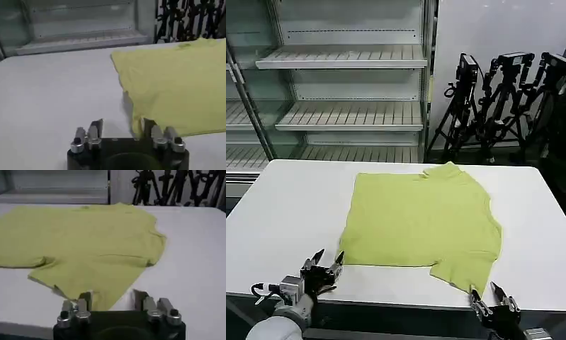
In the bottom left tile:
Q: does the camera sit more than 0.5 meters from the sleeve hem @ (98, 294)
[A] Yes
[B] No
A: [B]
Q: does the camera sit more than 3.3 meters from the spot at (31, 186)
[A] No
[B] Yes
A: [A]
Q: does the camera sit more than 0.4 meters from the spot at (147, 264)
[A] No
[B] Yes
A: [A]
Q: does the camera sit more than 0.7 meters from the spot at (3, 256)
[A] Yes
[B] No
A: [B]
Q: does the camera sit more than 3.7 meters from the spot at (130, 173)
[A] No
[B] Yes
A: [A]
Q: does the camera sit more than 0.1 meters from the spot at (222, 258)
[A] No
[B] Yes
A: [B]
